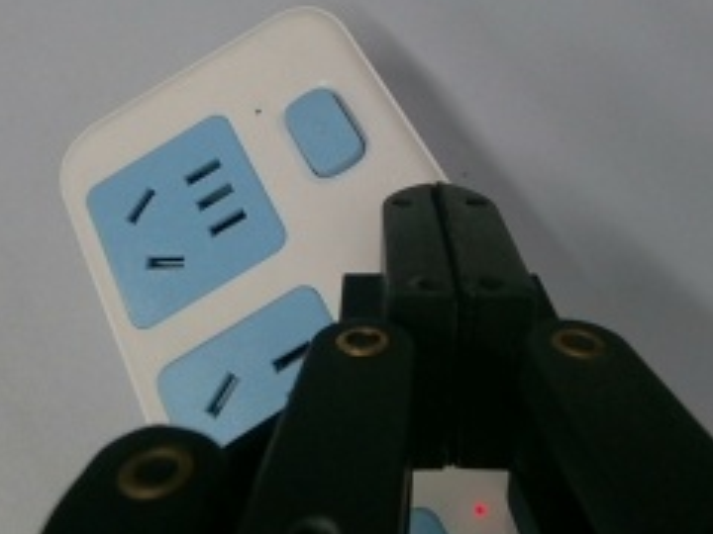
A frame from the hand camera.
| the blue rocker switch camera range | 12.6 centimetres. |
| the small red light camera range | 8.0 centimetres. |
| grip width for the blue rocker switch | 1.2 centimetres. |
